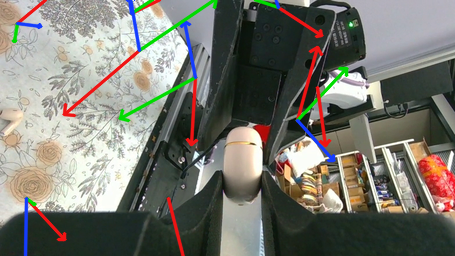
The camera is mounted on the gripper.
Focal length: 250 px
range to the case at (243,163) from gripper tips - 1.8 cm
